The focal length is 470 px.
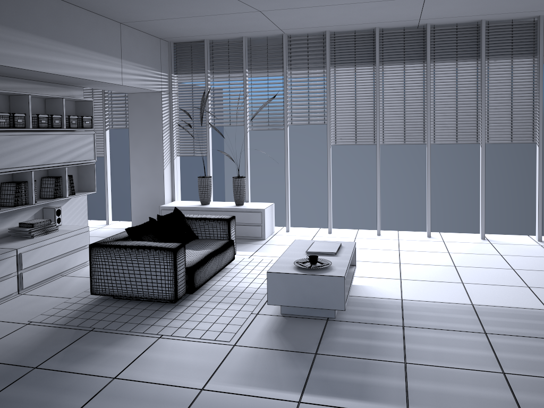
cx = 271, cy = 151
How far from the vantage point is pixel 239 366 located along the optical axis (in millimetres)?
3121

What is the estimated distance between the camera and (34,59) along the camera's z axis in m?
4.77

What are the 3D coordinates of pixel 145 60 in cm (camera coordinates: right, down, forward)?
(-187, -136, 693)

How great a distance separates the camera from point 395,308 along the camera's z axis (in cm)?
409

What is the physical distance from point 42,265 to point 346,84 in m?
4.71

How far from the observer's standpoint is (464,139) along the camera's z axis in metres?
6.69

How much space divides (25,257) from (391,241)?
4.54 m

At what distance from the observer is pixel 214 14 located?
5.90 metres

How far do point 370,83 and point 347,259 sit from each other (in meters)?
3.48

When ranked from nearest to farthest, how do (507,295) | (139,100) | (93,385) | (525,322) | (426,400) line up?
(426,400), (93,385), (525,322), (507,295), (139,100)

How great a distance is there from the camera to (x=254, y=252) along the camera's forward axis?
6068 millimetres

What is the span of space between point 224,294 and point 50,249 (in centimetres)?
202

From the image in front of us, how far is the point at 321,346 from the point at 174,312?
139 centimetres

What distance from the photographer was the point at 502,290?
14.7 ft

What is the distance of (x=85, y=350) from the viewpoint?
3398 mm

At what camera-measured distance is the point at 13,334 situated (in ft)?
12.1

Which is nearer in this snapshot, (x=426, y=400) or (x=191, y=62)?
(x=426, y=400)

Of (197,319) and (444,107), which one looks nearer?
(197,319)

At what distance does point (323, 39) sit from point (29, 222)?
15.4 feet

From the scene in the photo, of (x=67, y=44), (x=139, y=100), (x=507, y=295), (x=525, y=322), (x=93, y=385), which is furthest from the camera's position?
(x=139, y=100)

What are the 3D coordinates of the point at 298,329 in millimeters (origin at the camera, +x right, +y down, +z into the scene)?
(208, 1400, 3700)

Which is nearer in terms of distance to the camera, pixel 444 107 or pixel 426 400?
pixel 426 400

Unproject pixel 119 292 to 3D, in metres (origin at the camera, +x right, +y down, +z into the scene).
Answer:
(-1.40, 1.29, 4.29)
